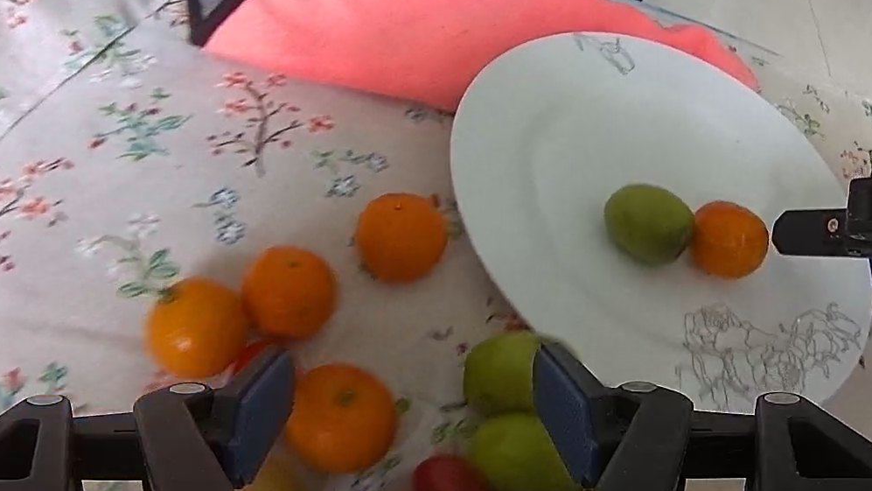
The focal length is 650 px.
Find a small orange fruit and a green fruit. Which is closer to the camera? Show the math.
Small orange fruit: at (291, 285), depth ≈ 19.7 cm
Green fruit: at (651, 222), depth ≈ 23.1 cm
Depths: 19.7 < 23.1
Closer to the camera: small orange fruit
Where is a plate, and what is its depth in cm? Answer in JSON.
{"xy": [568, 120], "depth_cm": 28.0}
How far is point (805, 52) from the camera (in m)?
1.10
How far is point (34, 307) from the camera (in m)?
0.20
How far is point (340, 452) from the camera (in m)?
0.17
